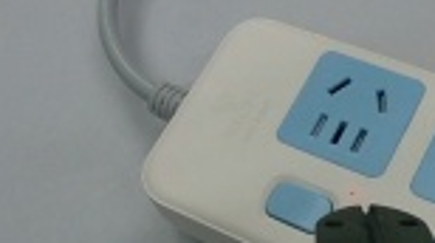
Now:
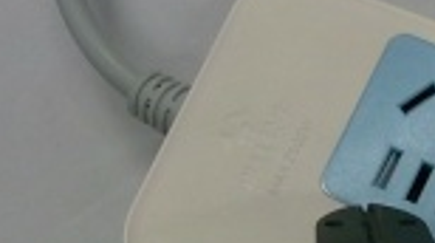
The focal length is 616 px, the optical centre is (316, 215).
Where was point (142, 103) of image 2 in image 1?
[158, 101]
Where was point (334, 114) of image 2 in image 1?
[286, 96]
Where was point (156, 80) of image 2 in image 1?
[167, 88]
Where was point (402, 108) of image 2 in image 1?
[329, 92]
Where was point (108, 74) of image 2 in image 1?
[136, 87]
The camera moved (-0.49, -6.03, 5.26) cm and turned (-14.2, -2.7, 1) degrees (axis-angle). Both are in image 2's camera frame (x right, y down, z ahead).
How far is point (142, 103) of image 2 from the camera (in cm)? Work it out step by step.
In image 1: (158, 101)
Lens distortion: small
Corrected for the turn = (158, 101) rotated by (14.2, 2.7, -1) degrees = (174, -63)
Disparity in y = -63 − 103 = -166 px
Pixels from centre = -63 − 215 = -278 px
Depth = (focal length × move down − pixels from centre × move ahead) ÷ disparity = (616 × (-6.03) − (-278) × 5.26) ÷ (-166) = (-3714.48 − (-1462.28)) ÷ (-166) = -2252.2 ÷ (-166) = 13.6 cm
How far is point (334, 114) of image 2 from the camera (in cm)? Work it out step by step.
In image 1: (286, 96)
Lens distortion: small
Corrected for the turn = (286, 96) rotated by (14.2, 2.7, -1) degrees = (310, -73)
Disparity in y = -73 − 114 = -187 px
Pixels from centre = -73 − 215 = -288 px
Depth = (focal length × move down − pixels from centre × move ahead) ÷ disparity = (616 × (-6.03) − (-288) × 5.26) ÷ (-187) = (-3714.48 − (-1514.88)) ÷ (-187) = -2199.6 ÷ (-187) = 11.8 cm
